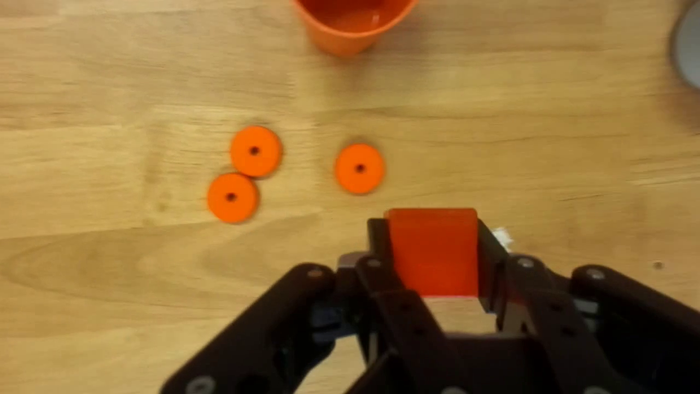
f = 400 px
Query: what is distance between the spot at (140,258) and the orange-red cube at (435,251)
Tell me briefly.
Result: Somewhere around 0.245 m.
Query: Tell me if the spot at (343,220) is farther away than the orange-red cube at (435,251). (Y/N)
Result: Y.
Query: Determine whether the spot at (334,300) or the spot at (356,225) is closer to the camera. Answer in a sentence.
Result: The spot at (334,300) is the nearer one.
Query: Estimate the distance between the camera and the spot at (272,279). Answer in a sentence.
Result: It's roughly 0.311 m from the lens.
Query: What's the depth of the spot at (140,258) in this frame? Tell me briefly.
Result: Close to 0.300 m.
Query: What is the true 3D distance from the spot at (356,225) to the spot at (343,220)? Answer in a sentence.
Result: My estimate is 0.011 m.
